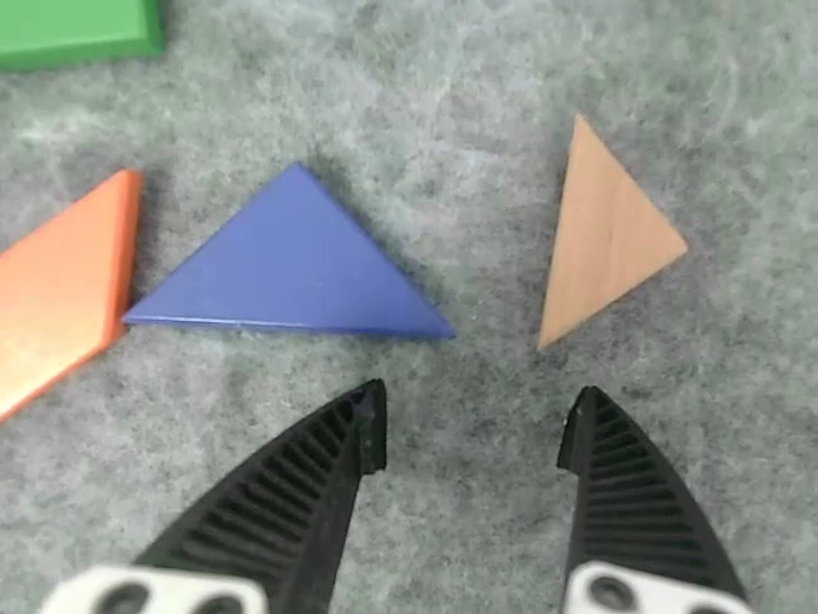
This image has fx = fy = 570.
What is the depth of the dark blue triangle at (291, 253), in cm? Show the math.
Actual size ≈ 3.3 cm
Edge pixels: (288, 327), (296, 163)
Apparent size = √((296 - 288)² + (327 - 163)²) = 164 px
Depth = focal length × actual size / apparent size = 570 × 3.3 / 164 = 11.5 cm
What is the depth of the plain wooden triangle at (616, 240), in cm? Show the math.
Actual size ≈ 2.5 cm
Edge pixels: (557, 231), (684, 252)
Apparent size = √((684 - 557)² + (252 - 231)²) = 129 px
Depth = focal length × actual size / apparent size = 570 × 2.5 / 129 = 11.0 cm
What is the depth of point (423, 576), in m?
0.127
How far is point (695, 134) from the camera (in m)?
0.122
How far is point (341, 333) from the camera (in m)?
0.123
